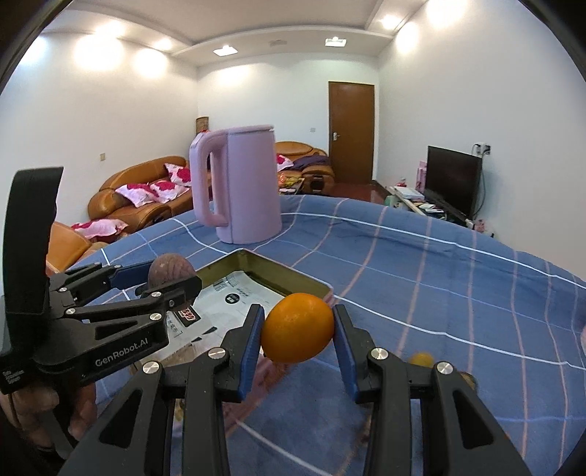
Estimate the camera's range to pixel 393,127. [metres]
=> 2.86
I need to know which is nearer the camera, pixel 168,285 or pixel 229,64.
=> pixel 168,285
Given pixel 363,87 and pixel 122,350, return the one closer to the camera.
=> pixel 122,350
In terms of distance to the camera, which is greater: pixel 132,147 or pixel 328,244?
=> pixel 132,147
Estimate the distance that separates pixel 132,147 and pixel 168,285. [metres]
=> 3.28
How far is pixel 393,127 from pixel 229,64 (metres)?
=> 3.35
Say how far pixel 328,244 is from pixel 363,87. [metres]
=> 4.39
